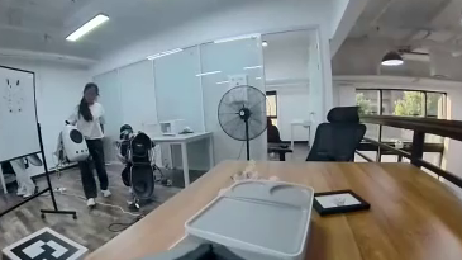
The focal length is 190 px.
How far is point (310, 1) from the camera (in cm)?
217.8
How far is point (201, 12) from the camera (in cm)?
292.2
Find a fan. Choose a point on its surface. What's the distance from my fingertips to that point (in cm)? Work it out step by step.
Where the fingertips would meet: at (196, 242), depth ≈ 10.7 cm
Fan: at (239, 112), depth ≈ 274.2 cm
Forward = object depth - fingertip depth = 274.2 - 10.7 = 263.5 cm
Right of the fingertips ≈ 46.9 cm
Down from the fingertips ≈ -63.7 cm
Straight-line distance = √(forward² + right² + down²) = √(263.5² + 46.9² + (-63.7)²) = 275.1 cm
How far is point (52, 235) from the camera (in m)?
0.16
